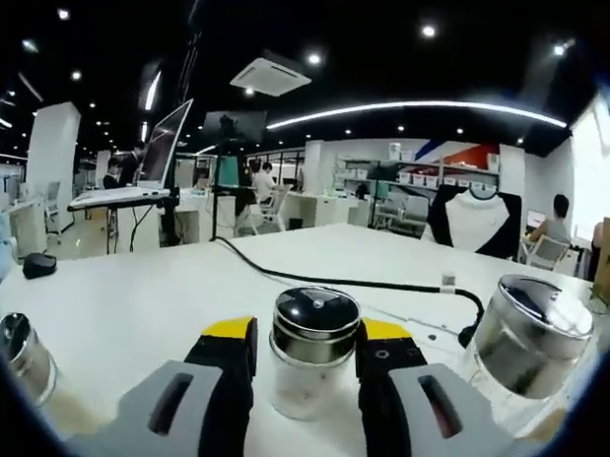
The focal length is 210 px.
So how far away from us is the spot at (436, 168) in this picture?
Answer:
~3.82 m
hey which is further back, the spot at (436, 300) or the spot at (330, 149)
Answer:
the spot at (330, 149)
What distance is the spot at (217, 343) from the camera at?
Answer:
~0.07 m
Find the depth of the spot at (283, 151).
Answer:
~5.36 m
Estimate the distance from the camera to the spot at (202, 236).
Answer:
~1.75 m
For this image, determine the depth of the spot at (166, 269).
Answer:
~0.29 m
